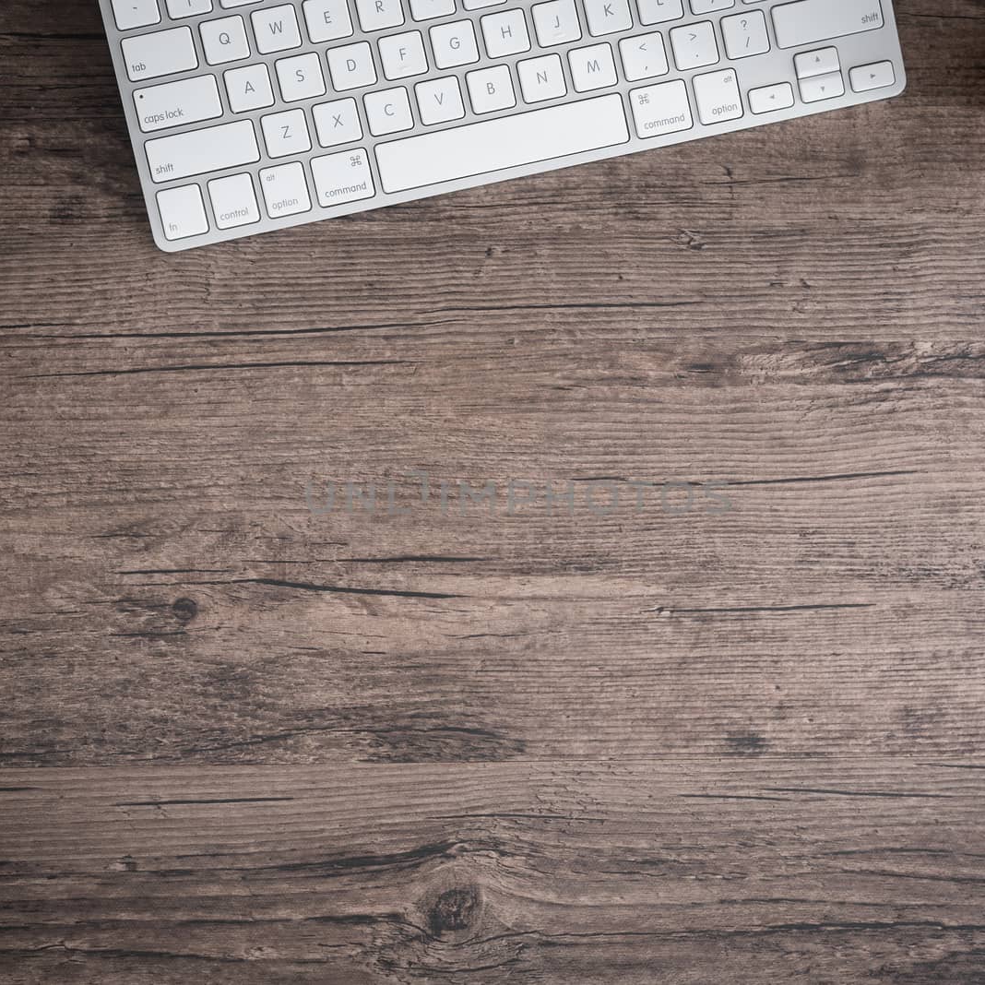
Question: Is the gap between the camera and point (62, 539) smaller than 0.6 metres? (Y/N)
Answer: Y

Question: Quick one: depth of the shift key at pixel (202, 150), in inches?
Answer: The shift key at pixel (202, 150) appears at a camera distance of 16.4 inches.

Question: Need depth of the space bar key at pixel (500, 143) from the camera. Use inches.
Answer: The estimated depth of the space bar key at pixel (500, 143) from the camera is 16.7 inches.

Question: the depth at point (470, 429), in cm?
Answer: From where the picture was taken, point (470, 429) is about 44.1 centimetres away.

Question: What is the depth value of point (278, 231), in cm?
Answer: Point (278, 231) sits 43.6 centimetres from the camera.

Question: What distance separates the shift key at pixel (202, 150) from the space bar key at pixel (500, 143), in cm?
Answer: Between the shift key at pixel (202, 150) and the space bar key at pixel (500, 143), the distance is 10.8 centimetres.

